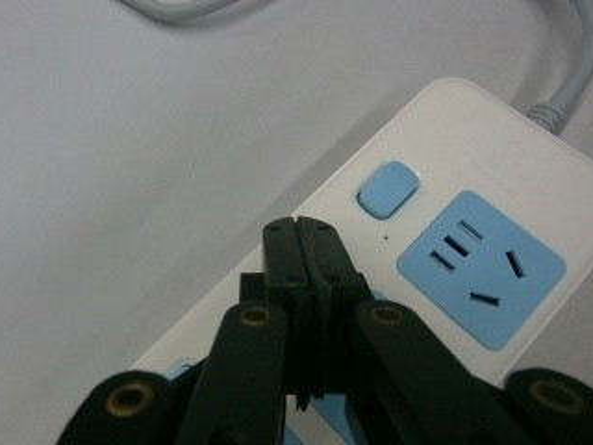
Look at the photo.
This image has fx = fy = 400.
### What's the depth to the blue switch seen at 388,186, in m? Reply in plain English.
Roughly 0.124m from the viewpoint.

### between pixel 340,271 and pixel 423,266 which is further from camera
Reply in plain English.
Pixel 423,266 lies farther out.

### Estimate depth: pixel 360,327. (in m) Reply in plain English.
I'd say 0.065m.

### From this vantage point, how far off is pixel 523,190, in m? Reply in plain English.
Its depth is about 0.124m.

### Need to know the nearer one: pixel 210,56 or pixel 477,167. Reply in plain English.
Pixel 477,167 sits closer.

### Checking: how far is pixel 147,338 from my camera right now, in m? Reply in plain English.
Depth: 0.137m.

